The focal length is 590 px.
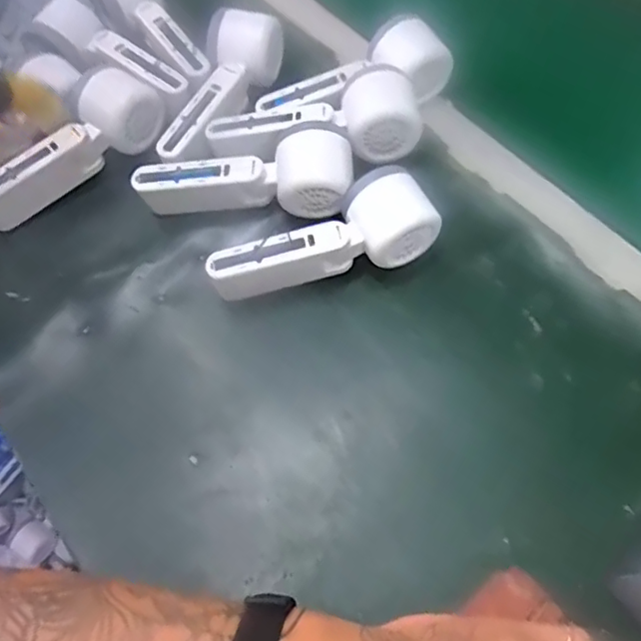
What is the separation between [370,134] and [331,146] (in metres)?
0.046

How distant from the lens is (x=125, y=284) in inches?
17.66

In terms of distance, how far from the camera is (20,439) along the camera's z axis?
15.59 inches

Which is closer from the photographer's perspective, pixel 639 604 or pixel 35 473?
pixel 639 604

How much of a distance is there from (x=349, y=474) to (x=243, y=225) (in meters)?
0.211

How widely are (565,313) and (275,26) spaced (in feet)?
1.086

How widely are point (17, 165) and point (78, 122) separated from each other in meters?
0.057

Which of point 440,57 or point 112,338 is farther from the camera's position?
point 440,57

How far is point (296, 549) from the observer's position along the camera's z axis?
1.192 feet

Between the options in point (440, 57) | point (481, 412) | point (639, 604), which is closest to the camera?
point (639, 604)

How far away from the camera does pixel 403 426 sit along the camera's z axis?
0.392 metres

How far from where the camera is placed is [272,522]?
37.5 centimetres

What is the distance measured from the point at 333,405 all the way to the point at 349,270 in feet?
0.346

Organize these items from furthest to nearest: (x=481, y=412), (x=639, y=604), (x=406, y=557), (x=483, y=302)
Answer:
(x=483, y=302)
(x=481, y=412)
(x=406, y=557)
(x=639, y=604)

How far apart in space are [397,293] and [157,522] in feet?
0.759

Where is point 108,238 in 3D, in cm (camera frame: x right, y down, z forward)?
(-18.3, -7.1, 51.2)

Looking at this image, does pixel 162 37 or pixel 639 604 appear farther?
pixel 162 37

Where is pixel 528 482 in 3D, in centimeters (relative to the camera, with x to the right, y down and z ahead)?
(13.1, 10.2, 37.5)

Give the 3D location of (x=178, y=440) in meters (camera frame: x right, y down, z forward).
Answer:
(-0.096, 0.082, 0.403)

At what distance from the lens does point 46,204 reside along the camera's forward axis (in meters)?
0.472

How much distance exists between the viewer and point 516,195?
46.9 centimetres

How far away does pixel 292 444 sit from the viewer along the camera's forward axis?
1.300ft

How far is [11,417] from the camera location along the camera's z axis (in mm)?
399
